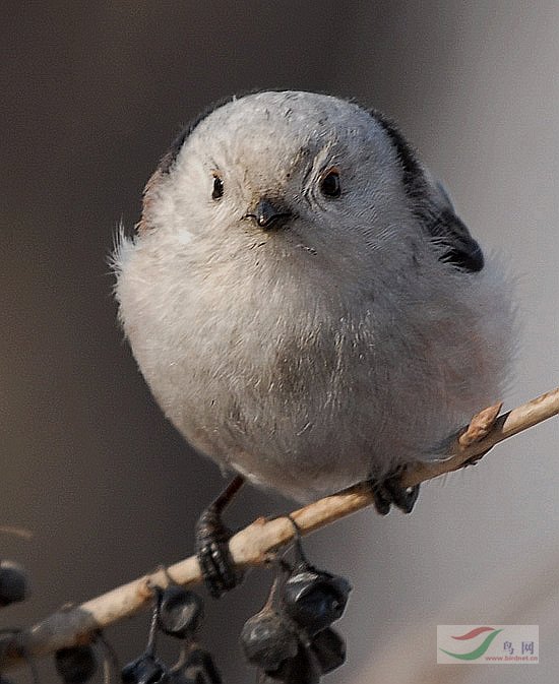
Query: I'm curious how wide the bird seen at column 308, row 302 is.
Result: I'd estimate 5.0 cm.
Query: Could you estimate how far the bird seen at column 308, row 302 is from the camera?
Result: Approximately 20.2 cm.
